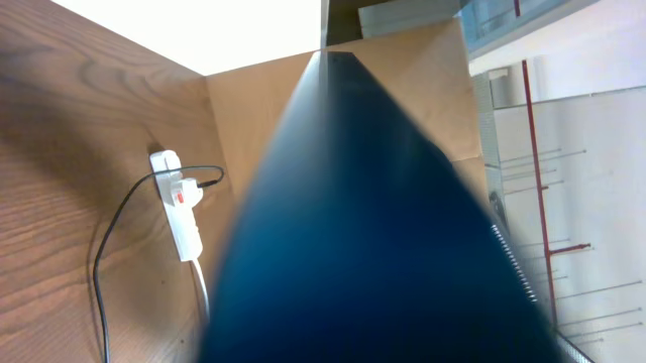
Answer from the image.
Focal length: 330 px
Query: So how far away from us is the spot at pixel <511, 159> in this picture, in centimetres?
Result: 302.1 cm
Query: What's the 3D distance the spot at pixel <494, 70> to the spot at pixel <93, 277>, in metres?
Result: 3.547 m
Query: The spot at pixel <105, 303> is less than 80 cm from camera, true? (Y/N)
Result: Y
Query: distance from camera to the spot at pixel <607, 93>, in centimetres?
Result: 276.2 cm
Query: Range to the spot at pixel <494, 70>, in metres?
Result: 3.136 m
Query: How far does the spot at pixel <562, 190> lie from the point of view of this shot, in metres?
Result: 2.987 m
